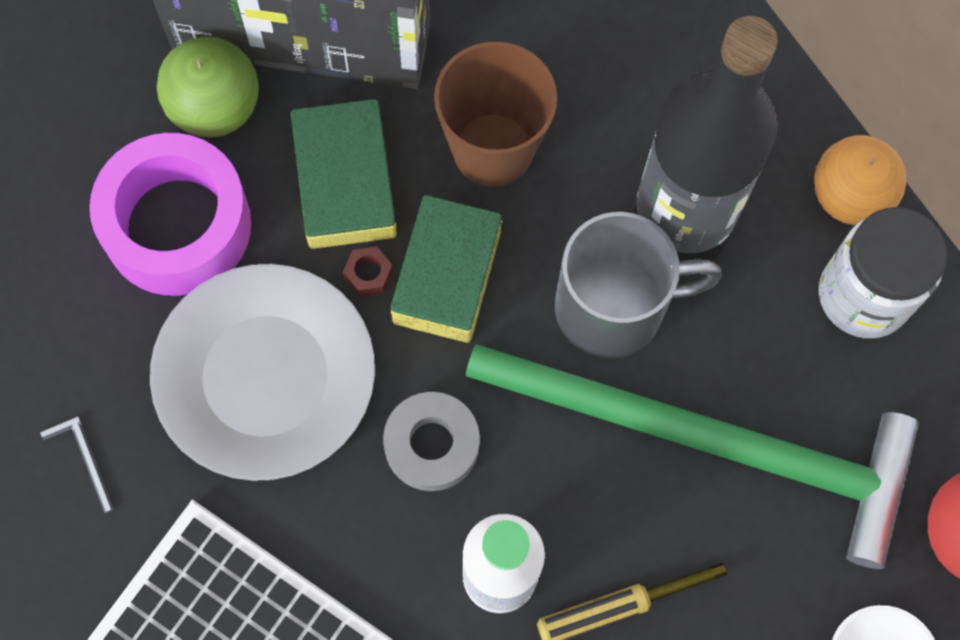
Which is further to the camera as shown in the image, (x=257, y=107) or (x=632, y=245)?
(x=257, y=107)

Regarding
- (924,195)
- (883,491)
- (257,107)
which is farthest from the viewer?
(924,195)

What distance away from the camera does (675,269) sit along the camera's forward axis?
3.493ft

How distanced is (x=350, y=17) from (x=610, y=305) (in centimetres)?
28.7

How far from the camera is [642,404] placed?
1.10 m

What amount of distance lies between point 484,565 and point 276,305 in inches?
11.19

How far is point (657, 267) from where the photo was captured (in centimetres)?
112.3

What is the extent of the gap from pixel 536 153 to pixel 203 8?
0.28 m

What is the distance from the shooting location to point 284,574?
1.07 meters

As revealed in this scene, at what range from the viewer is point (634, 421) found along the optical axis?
3.621ft

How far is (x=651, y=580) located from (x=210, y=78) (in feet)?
1.60

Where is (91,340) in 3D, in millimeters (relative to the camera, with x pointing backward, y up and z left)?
(-1139, -15, 290)

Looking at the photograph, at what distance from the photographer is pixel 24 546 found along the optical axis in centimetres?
109.3

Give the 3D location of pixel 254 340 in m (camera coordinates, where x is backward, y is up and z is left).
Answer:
(-1.136, -0.015, 0.168)

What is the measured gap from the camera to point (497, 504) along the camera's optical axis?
1.11 metres

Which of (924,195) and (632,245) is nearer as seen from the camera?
(632,245)

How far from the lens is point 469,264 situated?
1.12 metres

